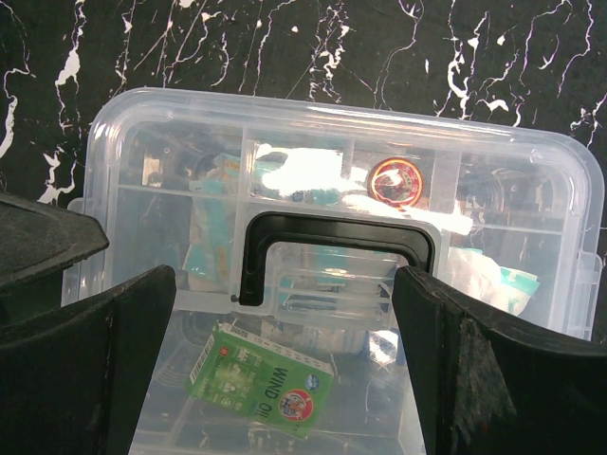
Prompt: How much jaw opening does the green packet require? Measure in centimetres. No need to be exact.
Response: I'd say 4 cm.

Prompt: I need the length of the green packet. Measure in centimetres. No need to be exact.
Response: It's 6 cm long.

